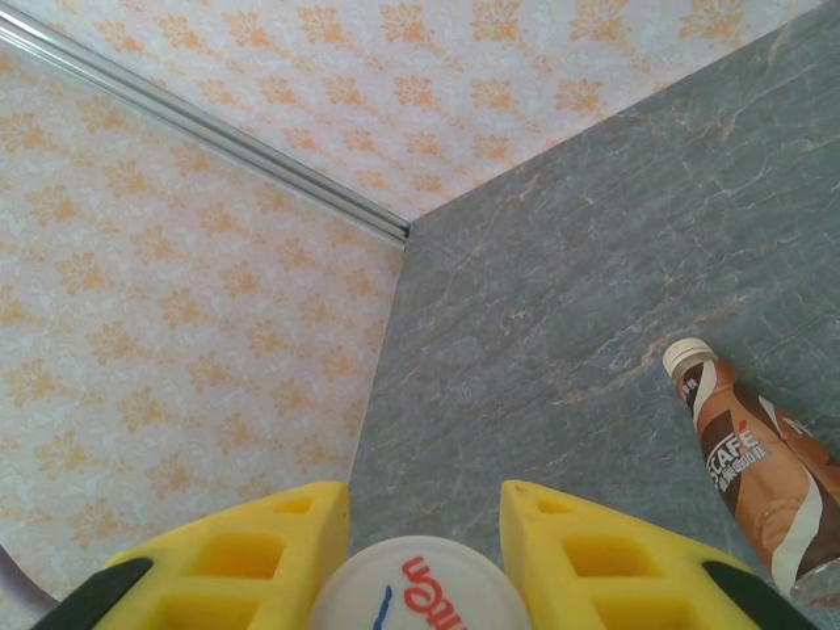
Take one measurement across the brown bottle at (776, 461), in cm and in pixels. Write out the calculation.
True size ≈ 5.6 cm
Opposite edges: (720, 495), (815, 438)
Apparent size = √((815 - 720)² + (495 - 438)²) = 111 px
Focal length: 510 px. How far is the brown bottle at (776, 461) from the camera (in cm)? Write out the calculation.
Distance from the camera = focal length × true size / apparent size = 510 × 5.6 / 111 = 25.7 cm
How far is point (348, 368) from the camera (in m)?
0.837
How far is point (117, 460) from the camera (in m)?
0.639
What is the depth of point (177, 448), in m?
0.680
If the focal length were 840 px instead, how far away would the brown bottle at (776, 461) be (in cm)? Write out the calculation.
Distance from the camera = focal length × true size / apparent size = 840 × 5.6 / 111 = 42.4 cm
